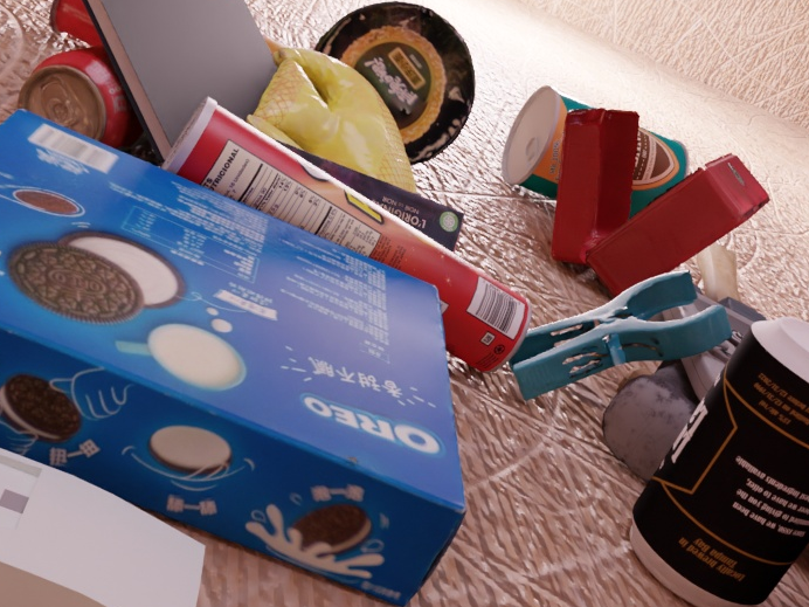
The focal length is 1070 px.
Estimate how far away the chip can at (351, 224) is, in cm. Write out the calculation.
Opposite edges: (183, 130), (519, 345)
Real size parallel to the image plane ~ 21.9 cm
Size in the image = sqrt((519 - 183)**2 + (345 - 130)**2) = 399 px
Depth = focal length * real size / size in the image = 1070 * 21.9 / 399 = 58.7 cm
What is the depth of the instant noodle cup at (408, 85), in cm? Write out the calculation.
Opposite edges: (351, 11), (458, 136)
Real size parallel to the image plane ~ 14.1 cm
Size in the image = sqrt((458 - 351)**2 + (136 - 11)**2) = 165 px
Depth = focal length * real size / size in the image = 1070 * 14.1 / 165 = 91.4 cm
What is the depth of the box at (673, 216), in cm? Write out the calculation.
Opposite edges: (555, 201), (769, 201)
Real size parallel to the image plane ~ 17.4 cm
Size in the image = 769 - 555 = 214 px
Depth = focal length * real size / size in the image = 1070 * 17.4 / 214 = 87.0 cm
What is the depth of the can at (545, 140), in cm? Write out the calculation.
Opposite edges: (520, 110), (683, 179)
Real size parallel to the image plane ~ 16.9 cm
Size in the image = sqrt((683 - 520)**2 + (179 - 110)**2) = 177 px
Depth = focal length * real size / size in the image = 1070 * 16.9 / 177 = 102.2 cm
